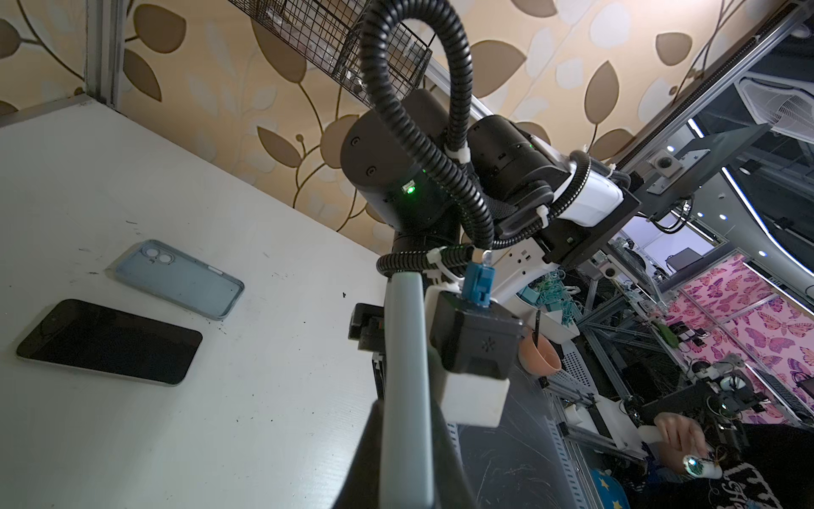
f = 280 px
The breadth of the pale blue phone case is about 0.076m.
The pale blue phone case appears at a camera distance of 0.421m.
